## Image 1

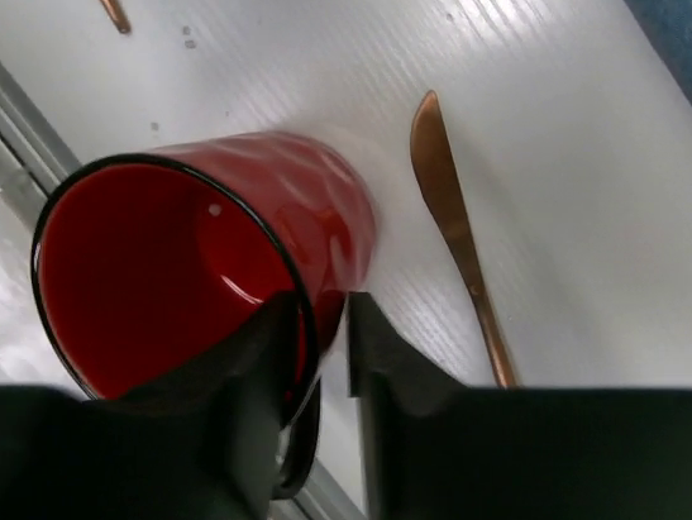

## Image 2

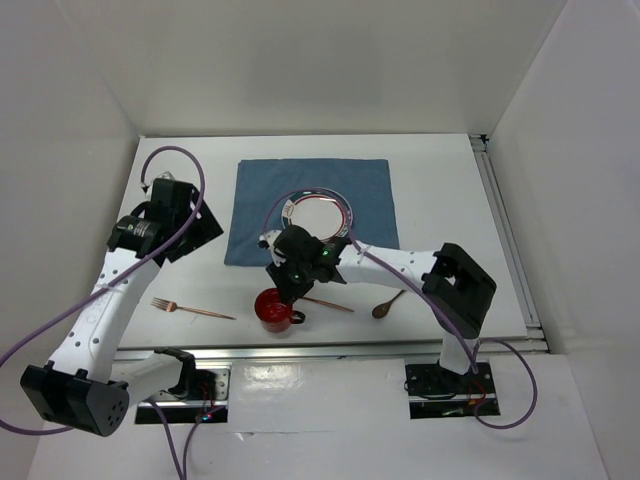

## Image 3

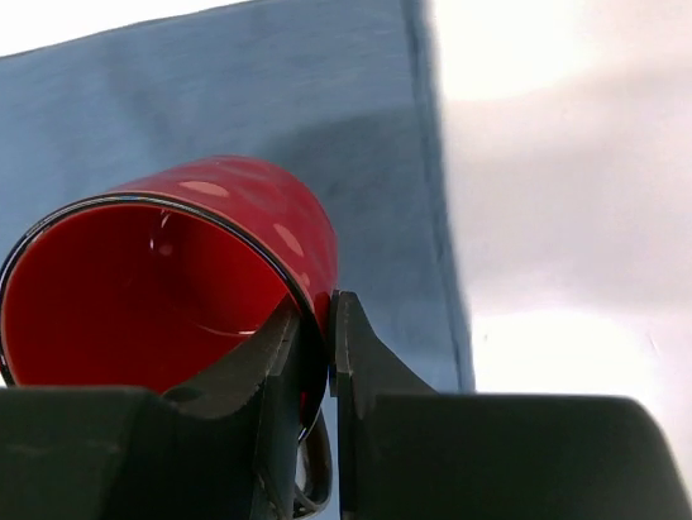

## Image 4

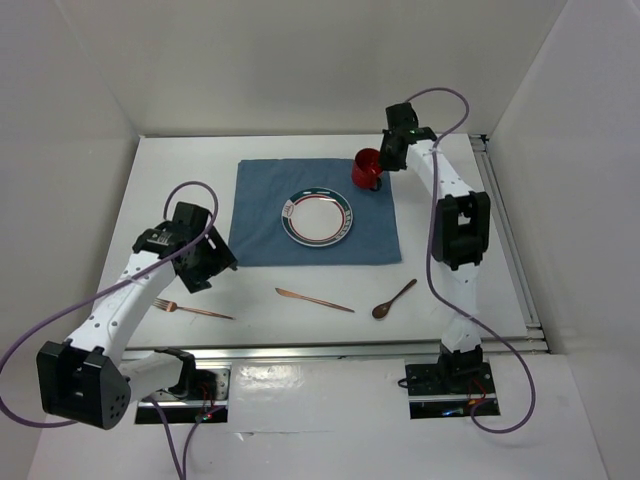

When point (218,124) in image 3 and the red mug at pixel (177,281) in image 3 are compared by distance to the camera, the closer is the red mug at pixel (177,281) in image 3.
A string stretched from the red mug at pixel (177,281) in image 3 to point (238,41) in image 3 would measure 12.0 centimetres.
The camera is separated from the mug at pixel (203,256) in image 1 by 20.3 centimetres.
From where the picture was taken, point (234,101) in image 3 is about 23.5 centimetres away.
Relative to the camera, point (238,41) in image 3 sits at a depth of 22.7 centimetres.
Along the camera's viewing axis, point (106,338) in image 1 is 16.0 centimetres out.
